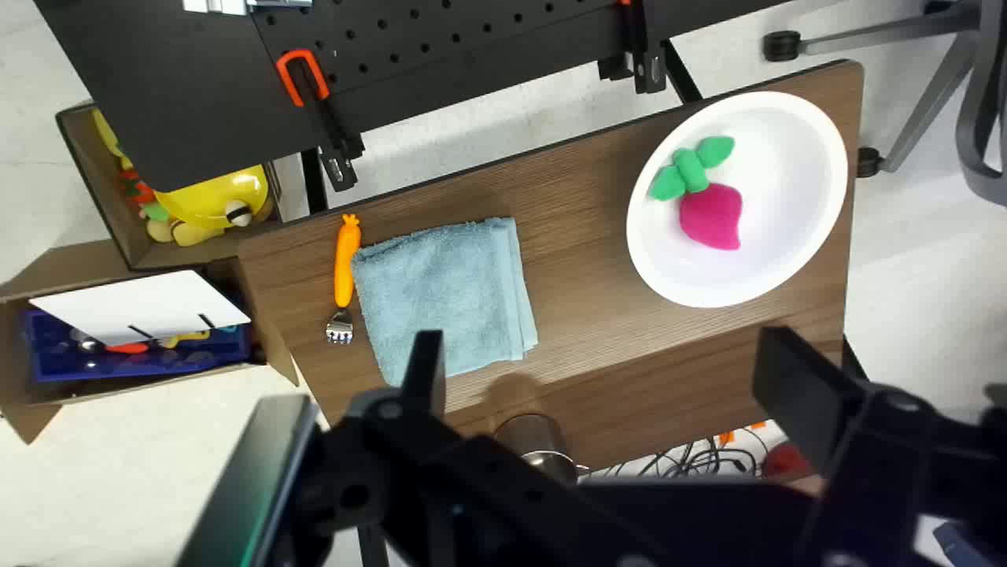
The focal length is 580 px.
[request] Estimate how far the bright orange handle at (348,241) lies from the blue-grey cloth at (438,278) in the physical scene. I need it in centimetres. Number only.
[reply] 9.0
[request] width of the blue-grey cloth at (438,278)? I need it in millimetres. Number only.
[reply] 160
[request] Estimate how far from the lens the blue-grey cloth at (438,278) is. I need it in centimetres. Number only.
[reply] 55.1
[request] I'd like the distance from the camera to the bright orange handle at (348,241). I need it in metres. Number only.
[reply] 0.535
